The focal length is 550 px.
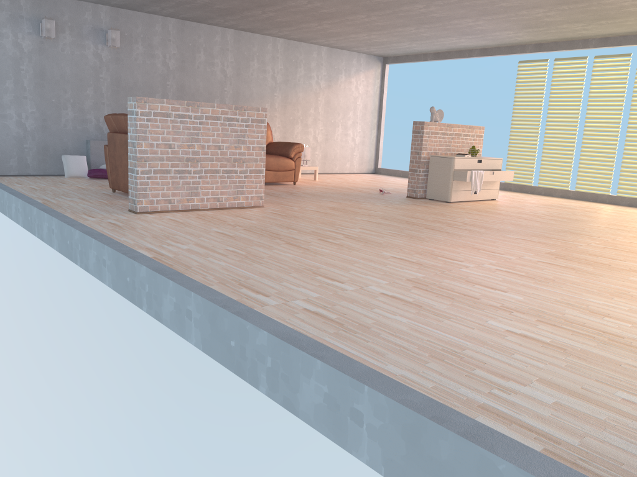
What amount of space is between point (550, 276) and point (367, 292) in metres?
1.39

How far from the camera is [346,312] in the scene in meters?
2.63

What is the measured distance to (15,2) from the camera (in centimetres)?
730

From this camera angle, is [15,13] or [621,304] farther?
[15,13]

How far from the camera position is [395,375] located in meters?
1.97

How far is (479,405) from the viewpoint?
178cm

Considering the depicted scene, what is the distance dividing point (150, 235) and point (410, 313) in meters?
2.33

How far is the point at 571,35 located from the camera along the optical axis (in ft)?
27.2

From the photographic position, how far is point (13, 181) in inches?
280

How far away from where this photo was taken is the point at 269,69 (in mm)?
9982

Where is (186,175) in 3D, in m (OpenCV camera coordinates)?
(-1.27, -0.61, 5.34)

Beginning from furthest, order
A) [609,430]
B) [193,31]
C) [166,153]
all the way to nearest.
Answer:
[193,31] → [166,153] → [609,430]

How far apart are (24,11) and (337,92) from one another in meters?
5.69

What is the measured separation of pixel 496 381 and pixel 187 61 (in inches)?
325

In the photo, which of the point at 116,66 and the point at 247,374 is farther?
the point at 116,66

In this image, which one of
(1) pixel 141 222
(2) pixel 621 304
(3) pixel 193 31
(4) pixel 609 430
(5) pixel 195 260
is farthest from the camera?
(3) pixel 193 31

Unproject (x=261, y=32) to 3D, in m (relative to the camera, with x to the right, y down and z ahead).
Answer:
(-0.98, -3.56, 9.53)

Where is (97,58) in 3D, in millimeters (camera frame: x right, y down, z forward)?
(-3227, -2644, 8072)

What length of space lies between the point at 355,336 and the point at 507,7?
5.92m

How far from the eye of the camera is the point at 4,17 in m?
7.24

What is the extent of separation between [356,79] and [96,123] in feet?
17.7

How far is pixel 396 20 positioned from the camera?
7.93 metres

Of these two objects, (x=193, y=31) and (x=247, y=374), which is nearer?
(x=247, y=374)
